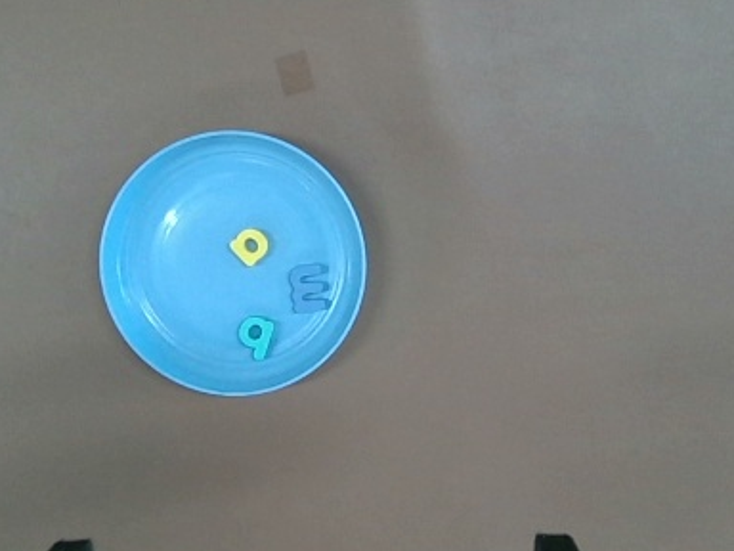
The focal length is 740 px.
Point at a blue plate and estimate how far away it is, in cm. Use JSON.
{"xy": [234, 261], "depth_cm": 56.9}
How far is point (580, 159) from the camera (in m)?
0.57
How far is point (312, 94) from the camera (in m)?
0.56
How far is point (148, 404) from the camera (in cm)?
58.6
